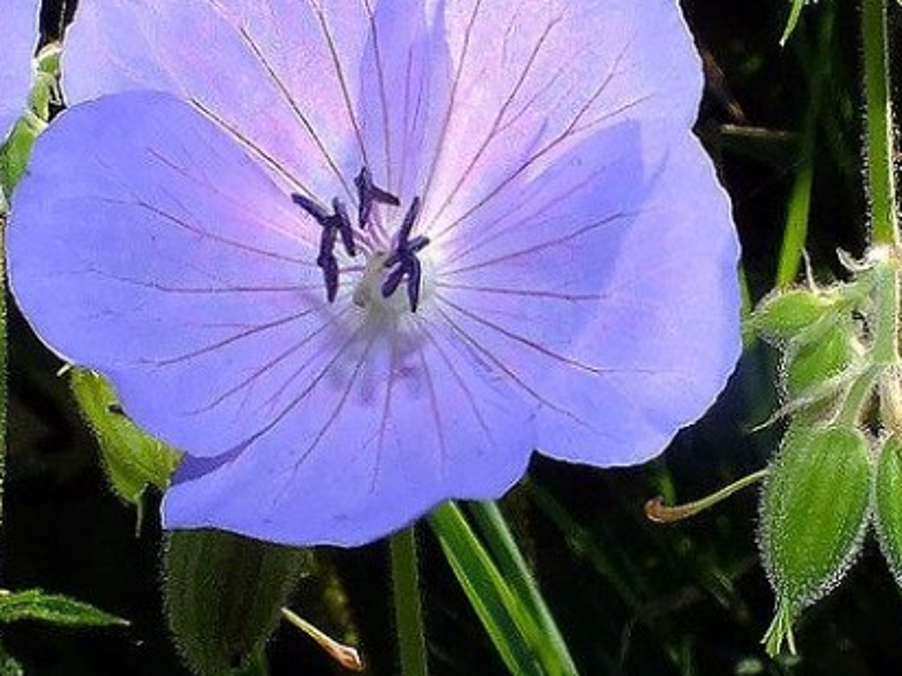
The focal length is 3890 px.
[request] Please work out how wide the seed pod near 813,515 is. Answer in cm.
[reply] Just about 0.6 centimeters.
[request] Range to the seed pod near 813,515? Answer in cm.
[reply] 21.1 centimeters from the camera.
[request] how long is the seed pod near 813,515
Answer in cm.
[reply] Roughly 1.3 centimeters.
